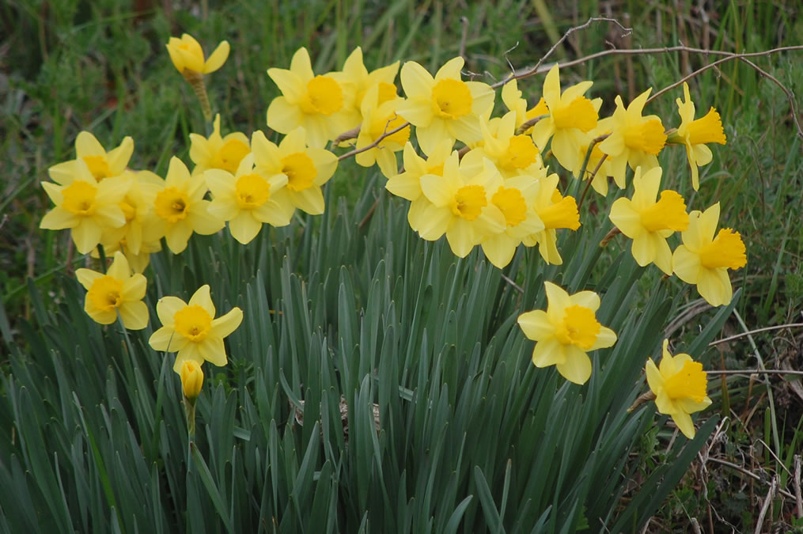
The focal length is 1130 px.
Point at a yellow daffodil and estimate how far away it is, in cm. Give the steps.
Pixel: (566, 119)
Edge pixels: (556, 64), (565, 168)
Size in the image = sqrt((565 - 556)^2 + (168 - 64)^2) = 104 px
Physical size ≈ 8.2 cm
Depth = focal length * physical size / size in the image = 1130 * 8.2 / 104 = 89.1 cm
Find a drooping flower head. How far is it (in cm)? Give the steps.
Pixel: (650, 219)
Edge pixels: (640, 167), (664, 273)
Size in the image = sqrt((664 - 640)^2 + (273 - 167)^2) = 109 px
Physical size ≈ 8.0 cm
Depth = focal length * physical size / size in the image = 1130 * 8.0 / 109 = 82.9 cm
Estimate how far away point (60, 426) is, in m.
0.88
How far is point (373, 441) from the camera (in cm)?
81.0
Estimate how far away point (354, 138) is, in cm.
94.9
